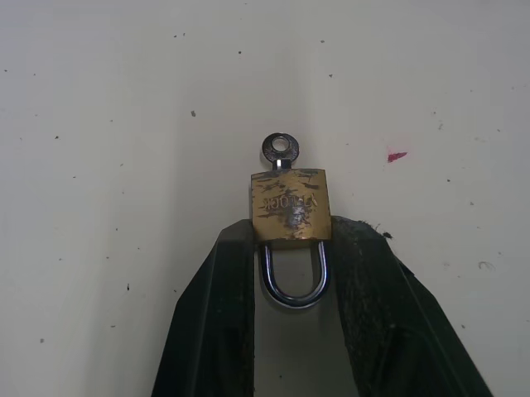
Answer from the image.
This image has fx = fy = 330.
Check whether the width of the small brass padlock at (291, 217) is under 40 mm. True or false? True.
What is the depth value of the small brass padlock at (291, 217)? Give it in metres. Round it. About 0.09 m.
